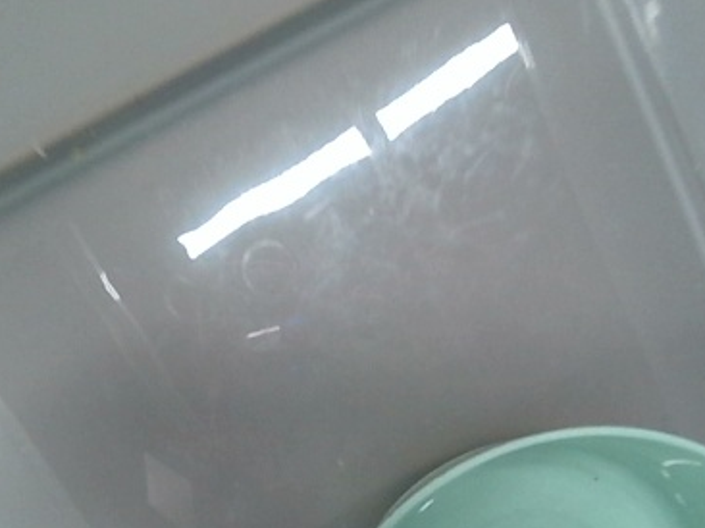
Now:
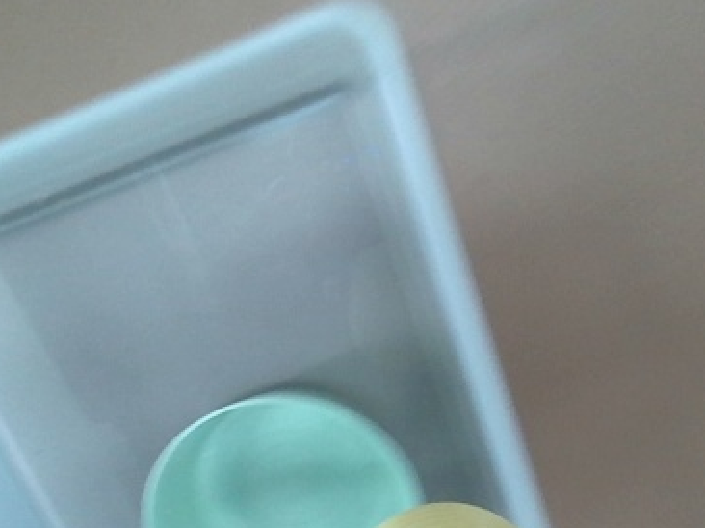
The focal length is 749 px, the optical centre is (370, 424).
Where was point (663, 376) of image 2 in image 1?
out of view
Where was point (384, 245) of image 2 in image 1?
[671, 151]
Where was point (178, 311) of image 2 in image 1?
[318, 320]
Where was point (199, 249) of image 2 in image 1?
[350, 200]
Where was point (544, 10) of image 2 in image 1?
out of view
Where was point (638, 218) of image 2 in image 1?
out of view
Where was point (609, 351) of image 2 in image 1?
out of view
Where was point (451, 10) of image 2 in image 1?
out of view
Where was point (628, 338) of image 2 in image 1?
out of view
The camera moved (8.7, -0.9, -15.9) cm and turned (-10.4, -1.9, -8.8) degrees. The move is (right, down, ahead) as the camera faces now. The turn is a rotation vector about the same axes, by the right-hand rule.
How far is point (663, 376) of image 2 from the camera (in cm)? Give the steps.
In image 1: out of view, so can't triangulate
Depth ≈ 35.1 cm
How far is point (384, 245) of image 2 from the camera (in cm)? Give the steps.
In image 1: (671, 151)
Lens distortion: small
Corrected for the turn = (671, 151) rotated by (10.4, 1.9, 8.8) degrees = (780, 37)
Shift in x = 780 - 384 = 396 px
Pixels from centre = 780 - 370 = 410 px
Depth = (focal length · move right - pixels from centre · move ahead) / shift = (749 · 8.7 - 410 · (-15.9)) / 396 = (6516.3 - (-6519)) / 396 = 13035.3 / 396 = 32.9 cm
